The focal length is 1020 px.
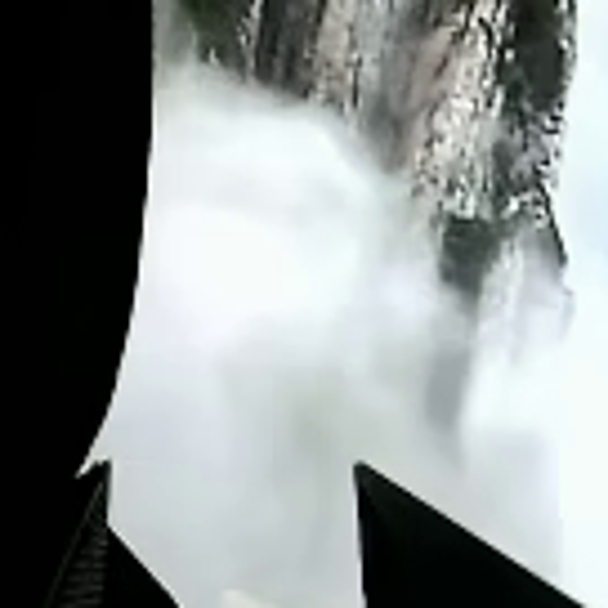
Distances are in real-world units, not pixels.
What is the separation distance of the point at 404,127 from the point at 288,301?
0.056 metres

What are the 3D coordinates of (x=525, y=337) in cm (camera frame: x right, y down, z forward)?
(5.7, 0.9, 27.3)

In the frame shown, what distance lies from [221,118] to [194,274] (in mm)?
45

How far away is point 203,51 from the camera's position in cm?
29.1

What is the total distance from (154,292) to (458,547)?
0.578 ft

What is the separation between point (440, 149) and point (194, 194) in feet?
0.227

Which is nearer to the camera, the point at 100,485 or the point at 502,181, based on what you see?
the point at 100,485

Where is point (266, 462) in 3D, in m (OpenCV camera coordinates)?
(-0.011, 0.045, 0.289)

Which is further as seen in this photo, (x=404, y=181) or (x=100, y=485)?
(x=404, y=181)

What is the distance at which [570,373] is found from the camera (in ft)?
0.888

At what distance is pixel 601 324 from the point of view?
0.269 meters

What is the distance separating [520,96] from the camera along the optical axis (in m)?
0.273

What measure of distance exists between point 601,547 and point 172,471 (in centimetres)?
11.8

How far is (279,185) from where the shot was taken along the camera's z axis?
0.287 metres

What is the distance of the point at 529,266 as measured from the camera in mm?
273

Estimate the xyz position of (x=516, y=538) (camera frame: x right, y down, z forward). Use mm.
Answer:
(56, 62, 274)

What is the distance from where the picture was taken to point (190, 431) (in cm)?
29.4

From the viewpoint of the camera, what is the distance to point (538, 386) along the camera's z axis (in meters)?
0.272

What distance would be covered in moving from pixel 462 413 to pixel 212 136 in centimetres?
10.3

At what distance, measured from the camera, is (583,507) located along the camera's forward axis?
27.0 cm

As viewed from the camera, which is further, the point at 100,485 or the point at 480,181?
the point at 480,181
